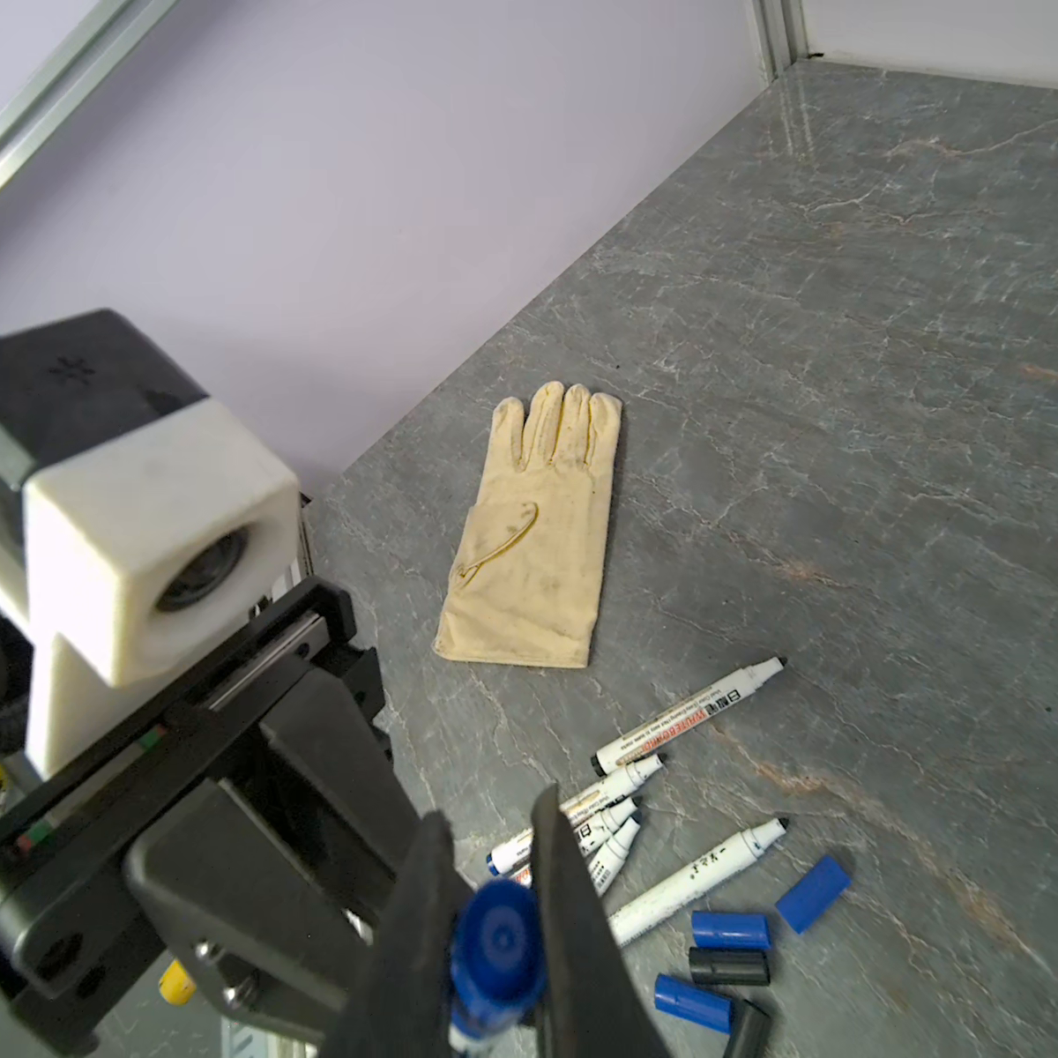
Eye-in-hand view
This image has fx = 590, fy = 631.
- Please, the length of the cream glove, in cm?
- 23 cm
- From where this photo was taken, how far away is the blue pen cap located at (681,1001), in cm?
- 28 cm
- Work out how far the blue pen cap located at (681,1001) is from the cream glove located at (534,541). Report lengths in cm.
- 28 cm
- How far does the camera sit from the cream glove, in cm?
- 47 cm
